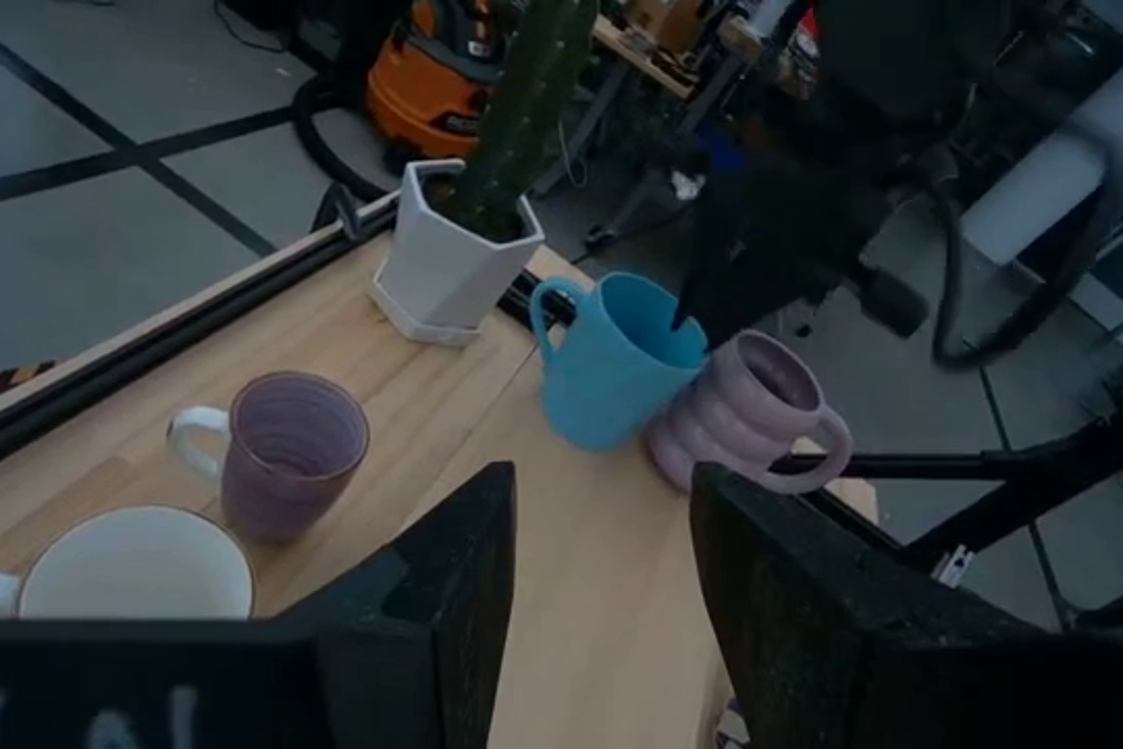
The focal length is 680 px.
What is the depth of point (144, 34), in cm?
240.6
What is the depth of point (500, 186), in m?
0.607
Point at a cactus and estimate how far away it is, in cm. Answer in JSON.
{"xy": [508, 136], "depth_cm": 57.8}
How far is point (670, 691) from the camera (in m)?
0.373
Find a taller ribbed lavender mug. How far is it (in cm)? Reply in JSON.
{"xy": [751, 412], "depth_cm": 43.6}
